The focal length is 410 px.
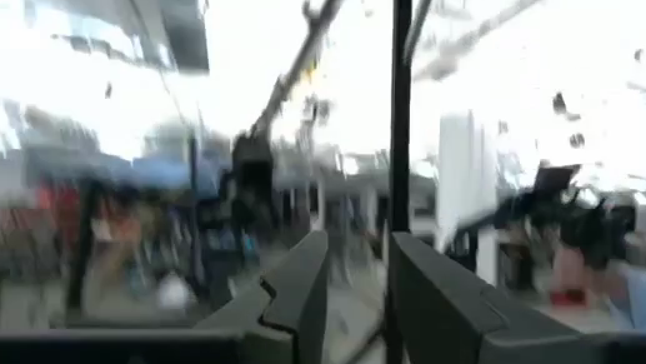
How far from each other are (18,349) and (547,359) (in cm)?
5.0

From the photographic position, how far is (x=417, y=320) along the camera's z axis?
3.12 inches

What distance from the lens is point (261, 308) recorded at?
0.065 meters

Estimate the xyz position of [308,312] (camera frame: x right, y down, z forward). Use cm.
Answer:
(-0.2, 2.1, 6.6)

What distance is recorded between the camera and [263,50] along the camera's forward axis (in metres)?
3.319

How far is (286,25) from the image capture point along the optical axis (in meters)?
3.286

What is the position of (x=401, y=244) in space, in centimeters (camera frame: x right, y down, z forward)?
(1.8, 1.4, 9.4)

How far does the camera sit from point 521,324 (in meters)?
0.060

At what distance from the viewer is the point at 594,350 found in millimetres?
36

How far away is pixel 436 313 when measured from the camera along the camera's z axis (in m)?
0.070

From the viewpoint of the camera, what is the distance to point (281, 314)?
0.205 feet

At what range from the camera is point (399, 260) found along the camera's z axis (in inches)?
3.48

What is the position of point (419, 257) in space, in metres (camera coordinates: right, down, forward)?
(0.021, 0.016, 0.087)

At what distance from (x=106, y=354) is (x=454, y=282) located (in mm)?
58
